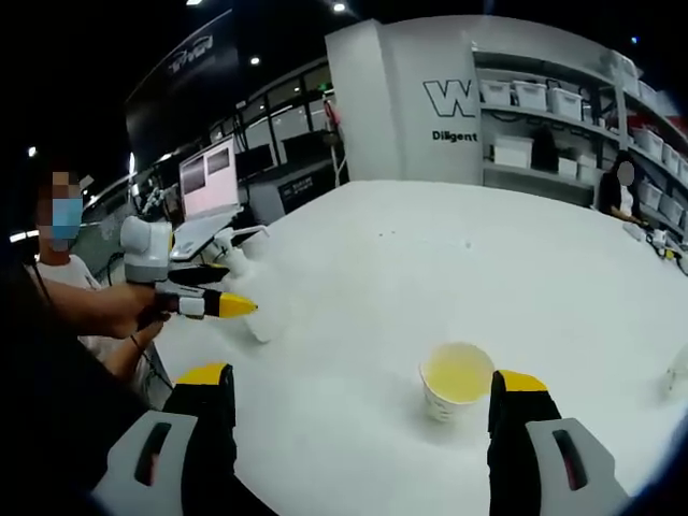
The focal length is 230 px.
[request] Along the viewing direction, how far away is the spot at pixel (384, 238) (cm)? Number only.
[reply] 60.4
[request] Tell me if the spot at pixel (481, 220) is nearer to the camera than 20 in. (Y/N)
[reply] N
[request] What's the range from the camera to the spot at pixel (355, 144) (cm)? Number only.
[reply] 254.2
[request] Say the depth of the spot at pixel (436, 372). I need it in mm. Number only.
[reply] 197
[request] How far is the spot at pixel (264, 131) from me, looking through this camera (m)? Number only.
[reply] 3.731
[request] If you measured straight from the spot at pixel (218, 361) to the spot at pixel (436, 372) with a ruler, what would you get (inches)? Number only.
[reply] 14.0
